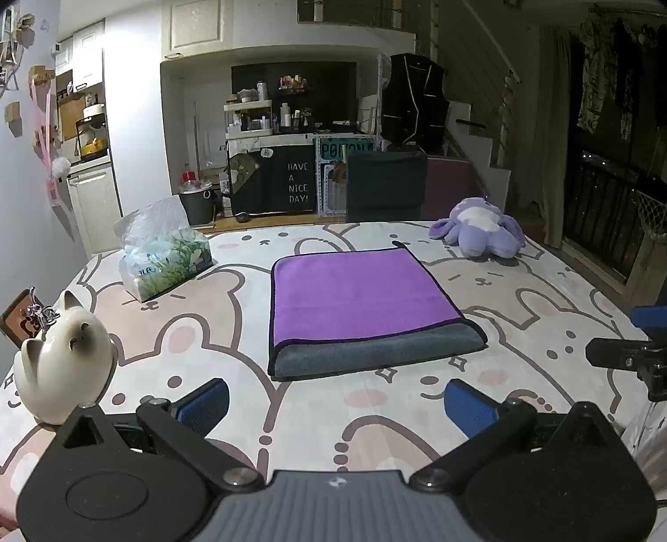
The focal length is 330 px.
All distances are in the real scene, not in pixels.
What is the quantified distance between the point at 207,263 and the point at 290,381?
351 millimetres

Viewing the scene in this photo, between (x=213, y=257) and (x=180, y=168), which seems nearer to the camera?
(x=213, y=257)

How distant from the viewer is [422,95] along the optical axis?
1.921m

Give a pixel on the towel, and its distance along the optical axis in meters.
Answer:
[364, 292], 0.538 meters

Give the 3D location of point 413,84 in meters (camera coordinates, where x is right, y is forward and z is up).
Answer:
(0.521, 1.884, 1.263)

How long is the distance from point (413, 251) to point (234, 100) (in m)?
1.912

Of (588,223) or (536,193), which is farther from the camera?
(536,193)

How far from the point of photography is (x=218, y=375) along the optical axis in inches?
14.78

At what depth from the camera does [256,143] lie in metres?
2.076

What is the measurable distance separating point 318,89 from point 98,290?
223.6 cm

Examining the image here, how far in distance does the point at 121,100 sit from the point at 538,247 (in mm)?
2397

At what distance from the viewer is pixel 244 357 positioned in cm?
40.6

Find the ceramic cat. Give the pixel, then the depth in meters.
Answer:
[64, 362], 0.275 meters

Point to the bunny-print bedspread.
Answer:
[206, 336]

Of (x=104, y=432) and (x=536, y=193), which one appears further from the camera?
(x=536, y=193)

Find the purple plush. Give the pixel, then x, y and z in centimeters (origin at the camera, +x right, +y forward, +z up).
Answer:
(480, 231), at (31.4, 65.2, 9.1)

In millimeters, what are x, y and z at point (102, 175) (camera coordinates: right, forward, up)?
(-1645, 1841, 733)

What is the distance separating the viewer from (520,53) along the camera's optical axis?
2167 millimetres

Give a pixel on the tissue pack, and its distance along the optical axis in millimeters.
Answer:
(167, 257), 532 millimeters

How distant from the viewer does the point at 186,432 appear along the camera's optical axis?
71mm

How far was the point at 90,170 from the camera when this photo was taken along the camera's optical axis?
1799 millimetres

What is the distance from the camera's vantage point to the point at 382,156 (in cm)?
135.3
